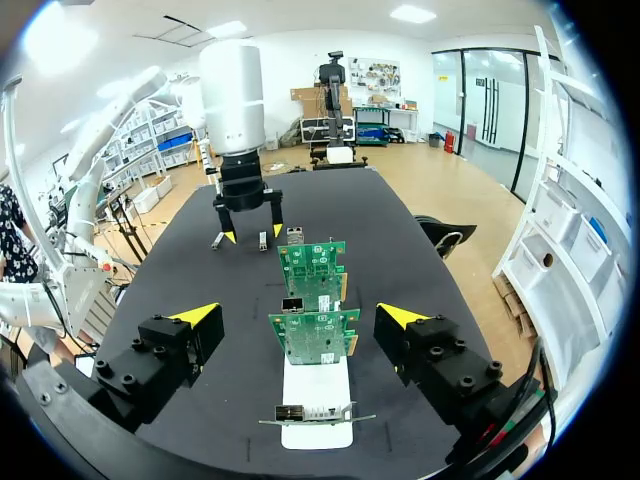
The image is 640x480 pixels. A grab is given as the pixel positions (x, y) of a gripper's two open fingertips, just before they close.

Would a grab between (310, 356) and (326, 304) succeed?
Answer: Yes

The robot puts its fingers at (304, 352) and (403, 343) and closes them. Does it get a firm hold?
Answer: No

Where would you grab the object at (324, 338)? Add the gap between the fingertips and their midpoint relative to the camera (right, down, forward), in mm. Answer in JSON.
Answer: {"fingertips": [[261, 337], [367, 315]], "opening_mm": 87, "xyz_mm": [7, 75, 154]}

